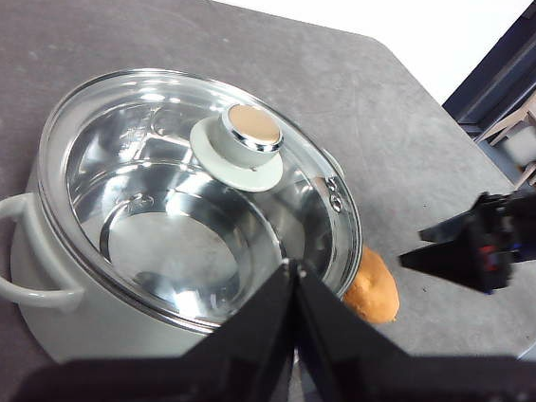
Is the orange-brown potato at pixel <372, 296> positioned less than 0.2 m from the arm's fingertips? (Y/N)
N

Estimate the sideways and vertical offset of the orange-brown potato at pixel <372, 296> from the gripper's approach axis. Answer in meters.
right 0.08 m and down 0.17 m

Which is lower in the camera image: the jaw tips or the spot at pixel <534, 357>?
the spot at pixel <534, 357>

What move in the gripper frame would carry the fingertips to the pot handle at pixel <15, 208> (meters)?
left 0.16 m, down 0.03 m and forward 0.12 m

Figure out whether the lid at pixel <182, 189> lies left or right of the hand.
left

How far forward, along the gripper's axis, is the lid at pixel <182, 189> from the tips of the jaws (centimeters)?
26 cm

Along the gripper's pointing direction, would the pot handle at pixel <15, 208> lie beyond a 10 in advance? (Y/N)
N

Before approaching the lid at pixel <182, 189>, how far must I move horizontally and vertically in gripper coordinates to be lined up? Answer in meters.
left 0.10 m and down 0.07 m

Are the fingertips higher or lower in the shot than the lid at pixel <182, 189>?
lower

